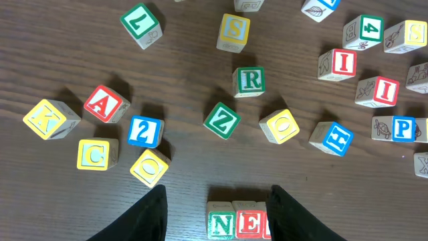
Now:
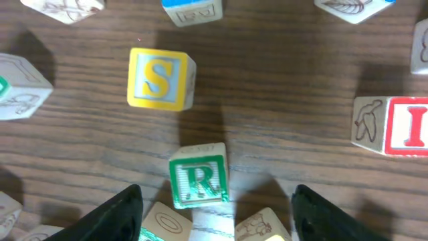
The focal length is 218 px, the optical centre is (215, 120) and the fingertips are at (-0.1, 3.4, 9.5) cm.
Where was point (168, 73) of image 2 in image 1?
[239, 27]
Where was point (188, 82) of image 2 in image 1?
[248, 33]
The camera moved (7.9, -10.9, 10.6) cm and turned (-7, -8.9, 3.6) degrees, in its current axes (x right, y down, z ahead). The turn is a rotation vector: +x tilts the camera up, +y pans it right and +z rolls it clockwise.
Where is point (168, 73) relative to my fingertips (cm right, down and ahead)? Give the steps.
In image 1: (239, 27)
Lens distortion: small
Corrected for the turn = (239, 27) rotated by (7, 8.9, -3.6) degrees = (269, -12)
Disparity in x = 269 - 168 = 101 px
Pixels from centre = 269 - 215 = 54 px
Depth = (focal length * move right - pixels from centre * move ahead) / disparity = (218 * 7.9 - 54 * 10.6) / 101 = (1722.2 - 572.4) / 101 = 1149.8 / 101 = 11.4 cm
Right of the camera = (x - centre x) * depth / focal length = (168 - 215) * 11.4 / 218 = -2.5 cm
Down from the camera = (y - centre y) * depth / focal length = (73 - 120) * 11.4 / 218 = -2.5 cm
Offset = (right, down, depth) - fingertips = (-2.5, -2.5, 11.4) - (-0.1, 3.4, 9.5) = (-2.4, -5.9, 1.9) cm
Would the fingertips close on that exact spot? no
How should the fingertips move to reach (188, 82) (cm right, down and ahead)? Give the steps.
In image 1: (248, 33)
Lens distortion: small
Corrected for the turn = (248, 33) rotated by (7, 8.9, -3.6) degrees = (280, -7)
Disparity in x = 280 - 188 = 92 px
Pixels from centre = 280 - 215 = 65 px
Depth = (focal length * move right - pixels from centre * move ahead) / disparity = (218 * 7.9 - 65 * 10.6) / 92 = (1722.2 - 689) / 92 = 1033.2 / 92 = 11.2 cm
Right of the camera = (x - centre x) * depth / focal length = (188 - 215) * 11.2 / 218 = -1.4 cm
Down from the camera = (y - centre y) * depth / focal length = (82 - 120) * 11.2 / 218 = -2.0 cm
Offset = (right, down, depth) - fingertips = (-1.4, -2.0, 11.2) - (-0.1, 3.4, 9.5) = (-1.3, -5.4, 1.7) cm
Would the fingertips close on that exact spot? no
